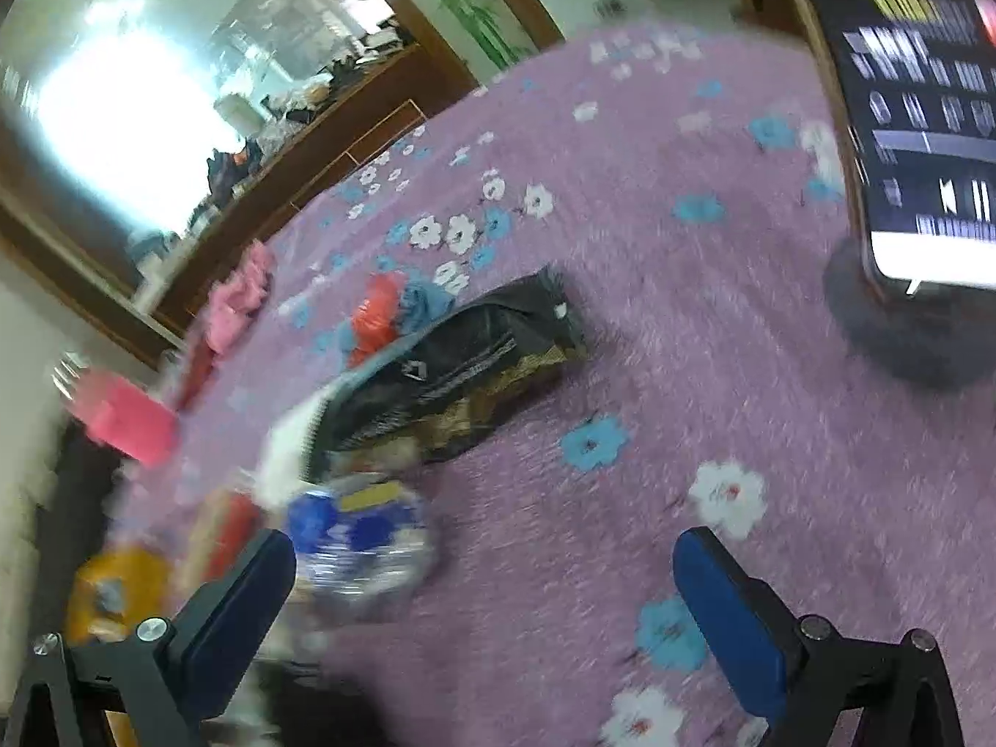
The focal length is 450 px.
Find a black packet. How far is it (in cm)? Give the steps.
Pixel: (433, 394)
Edges: (410, 335), (468, 447)
Apparent span = sqrt((468 - 410)**2 + (447 - 335)**2) = 126 px
Actual span ~ 5.1 cm
Distance from the camera = focal length * actual span / apparent span = 450 * 5.1 / 126 = 18.2 cm
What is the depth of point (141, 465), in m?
0.506
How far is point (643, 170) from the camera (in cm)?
21.4
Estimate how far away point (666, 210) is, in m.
0.189
